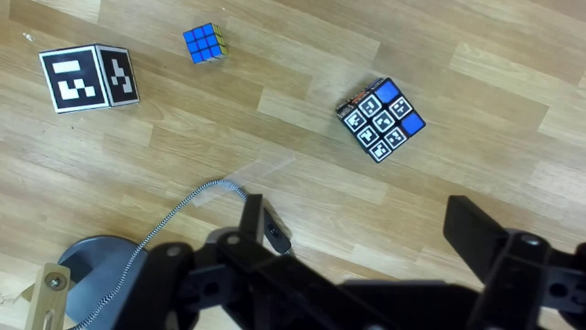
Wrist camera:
Q1. If the goal is to get the large tag cube seen at x=88, y=70 farther from the photo's vertical midline, should I tap its right or left side?
A1. right

Q2. If the arm carries something sideways from the large tag cube seen at x=88, y=70 to the bigger patterned cube seen at x=379, y=116, which direction does it move across the picture, right or left?
A2. right

Q3. If detections are sorted by top-left-origin y in ascending order, which comes first, the small cube seen at x=204, y=40 or the bigger patterned cube seen at x=379, y=116?
A3. the small cube

Q4. The gripper is over the bigger patterned cube seen at x=379, y=116 and must go to the small cube seen at x=204, y=40. Which way across the image should it move, right or left?
A4. left

